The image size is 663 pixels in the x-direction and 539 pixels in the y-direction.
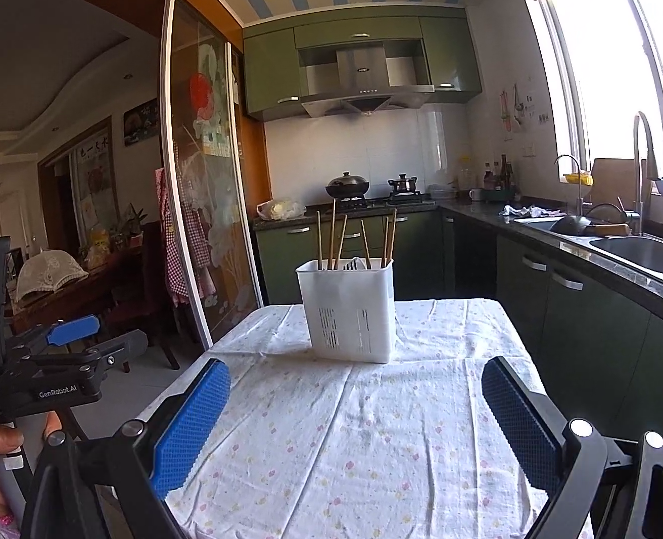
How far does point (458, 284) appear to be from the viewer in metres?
1.748

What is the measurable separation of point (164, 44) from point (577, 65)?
203.8 centimetres

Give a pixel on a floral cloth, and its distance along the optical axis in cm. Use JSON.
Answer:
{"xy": [356, 449], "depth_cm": 31.1}

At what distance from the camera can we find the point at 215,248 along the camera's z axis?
1.572 meters

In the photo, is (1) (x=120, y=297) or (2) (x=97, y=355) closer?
(2) (x=97, y=355)

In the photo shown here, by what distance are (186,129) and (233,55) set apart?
0.952m

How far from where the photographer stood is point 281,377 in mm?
473

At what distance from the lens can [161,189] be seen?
57.65 inches

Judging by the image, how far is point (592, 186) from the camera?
0.992 meters

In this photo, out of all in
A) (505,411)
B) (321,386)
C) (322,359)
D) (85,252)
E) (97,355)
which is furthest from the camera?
(85,252)

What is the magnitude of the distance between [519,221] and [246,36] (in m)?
2.297

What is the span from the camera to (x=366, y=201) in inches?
90.77

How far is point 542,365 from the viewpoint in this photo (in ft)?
2.568

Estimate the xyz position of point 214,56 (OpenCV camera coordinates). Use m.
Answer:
(-0.760, -1.335, 1.521)

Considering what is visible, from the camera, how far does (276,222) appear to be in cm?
209.5

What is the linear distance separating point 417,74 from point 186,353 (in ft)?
9.220

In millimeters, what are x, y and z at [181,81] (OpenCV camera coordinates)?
(-754, -927, 1203)

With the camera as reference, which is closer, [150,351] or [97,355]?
[97,355]
